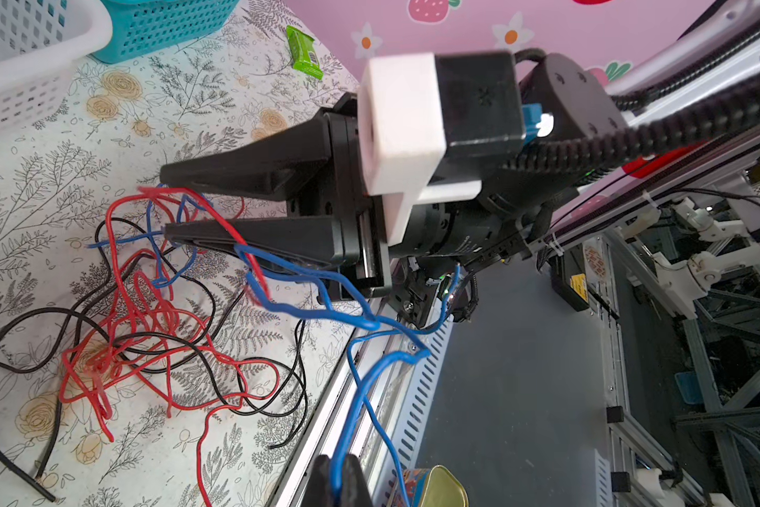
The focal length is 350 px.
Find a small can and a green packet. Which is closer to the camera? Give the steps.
Small can: pixel (438, 498), depth ≈ 34.1 cm
Green packet: pixel (301, 43), depth ≈ 56.5 cm
Compare the depths: 34.1 < 56.5
Closer: small can
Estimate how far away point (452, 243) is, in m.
0.206
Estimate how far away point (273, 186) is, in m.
0.205
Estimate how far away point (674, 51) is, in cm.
23.7
